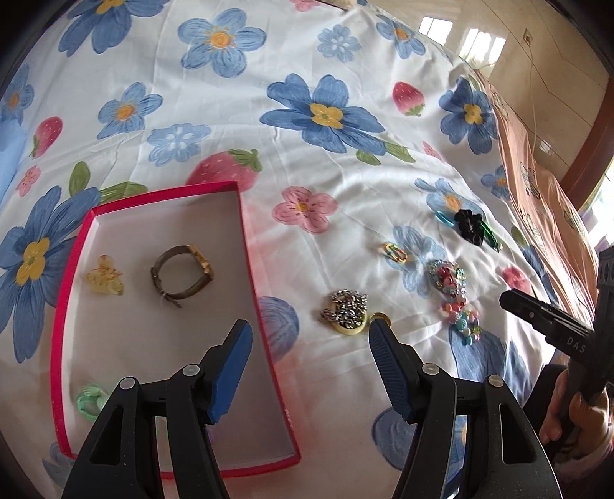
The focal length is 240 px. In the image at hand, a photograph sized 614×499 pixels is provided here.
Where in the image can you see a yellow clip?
(104, 277)

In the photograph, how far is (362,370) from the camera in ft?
0.596

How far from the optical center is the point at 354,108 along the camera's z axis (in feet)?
1.605

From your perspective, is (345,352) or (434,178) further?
(434,178)

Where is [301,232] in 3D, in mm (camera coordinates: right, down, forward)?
(-12, -34, 270)

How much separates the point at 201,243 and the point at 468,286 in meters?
0.342

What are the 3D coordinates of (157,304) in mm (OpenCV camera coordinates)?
(-144, 39, 186)

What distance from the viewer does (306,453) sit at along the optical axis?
0.132m

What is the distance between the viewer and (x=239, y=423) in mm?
140

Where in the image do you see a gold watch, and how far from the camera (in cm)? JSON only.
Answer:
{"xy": [180, 275], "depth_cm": 20.8}

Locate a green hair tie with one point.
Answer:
(90, 401)

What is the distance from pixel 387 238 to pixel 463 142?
0.593 meters

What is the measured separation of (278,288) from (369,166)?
278 millimetres

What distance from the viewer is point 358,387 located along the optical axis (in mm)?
171

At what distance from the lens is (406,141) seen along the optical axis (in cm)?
50.7

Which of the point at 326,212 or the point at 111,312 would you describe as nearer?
the point at 111,312

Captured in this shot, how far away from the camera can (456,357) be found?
0.196 meters

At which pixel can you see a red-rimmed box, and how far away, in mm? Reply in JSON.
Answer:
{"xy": [224, 272], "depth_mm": 218}

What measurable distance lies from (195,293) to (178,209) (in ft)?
0.402

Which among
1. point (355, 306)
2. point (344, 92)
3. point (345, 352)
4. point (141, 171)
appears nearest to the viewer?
point (345, 352)

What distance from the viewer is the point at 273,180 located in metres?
0.309
